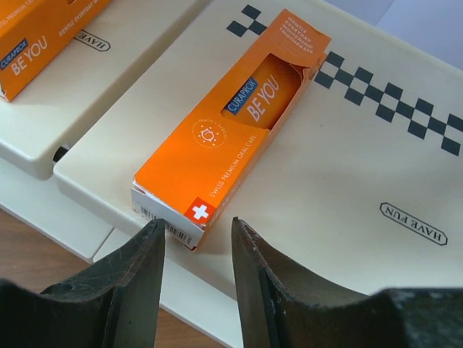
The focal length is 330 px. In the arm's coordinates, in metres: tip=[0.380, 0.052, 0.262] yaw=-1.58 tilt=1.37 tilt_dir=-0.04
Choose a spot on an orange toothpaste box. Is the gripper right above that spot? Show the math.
Orange toothpaste box: pixel (185, 184)
Where the gripper would land: (197, 226)
Offset right in the image ≈ -0.007 m
Offset up in the image ≈ 0.011 m
Image right, in the arm's axes = (cos(yaw), sin(yaw)) = (cos(-1.58), sin(-1.58)) = (-0.009, -1.000)
Image up, in the arm's axes = (-sin(yaw), cos(yaw)) = (1.000, -0.009)
Move = offset right * image right + offset up * image up = -0.007 * (-0.009, -1.000) + 0.011 * (1.000, -0.009) = (0.011, 0.007) m
Goal = tip + move = (0.380, 0.052) + (0.011, 0.007) = (0.391, 0.059) m
Distance to move = sqrt(0.011^2 + 0.007^2) = 0.013 m
Lined up (within 0.02 m)? 0.013 < 0.02, so yes
